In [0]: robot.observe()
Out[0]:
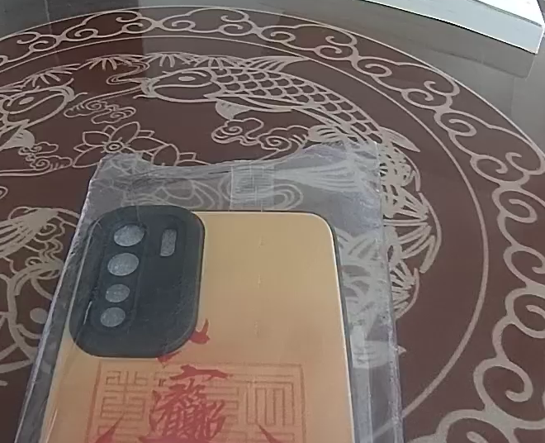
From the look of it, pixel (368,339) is 12.7 cm from the camera.
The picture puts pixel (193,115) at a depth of 19.8 cm.
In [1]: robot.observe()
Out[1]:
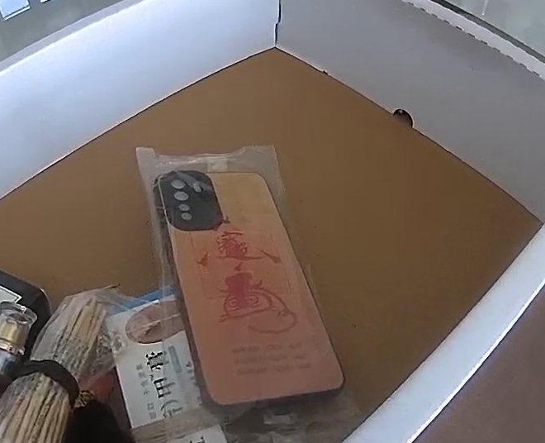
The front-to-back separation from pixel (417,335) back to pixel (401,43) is 7.4 cm.
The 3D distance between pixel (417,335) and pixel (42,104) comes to 27.2 cm.
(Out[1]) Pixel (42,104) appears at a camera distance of 30.5 cm.
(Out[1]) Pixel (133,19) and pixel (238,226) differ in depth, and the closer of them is pixel (238,226).
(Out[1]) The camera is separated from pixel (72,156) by 34.9 cm.
